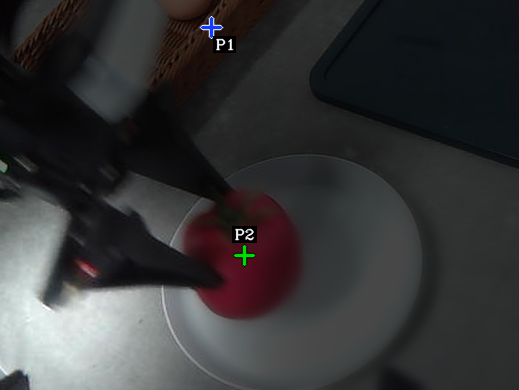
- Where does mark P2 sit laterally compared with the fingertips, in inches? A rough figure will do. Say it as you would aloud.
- Right one inch
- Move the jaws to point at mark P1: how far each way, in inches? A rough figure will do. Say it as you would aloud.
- Right zero inches, up three inches
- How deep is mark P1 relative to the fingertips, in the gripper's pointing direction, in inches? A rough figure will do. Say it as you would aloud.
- Sixteen inches
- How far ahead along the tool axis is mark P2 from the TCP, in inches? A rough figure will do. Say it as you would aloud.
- Seven inches
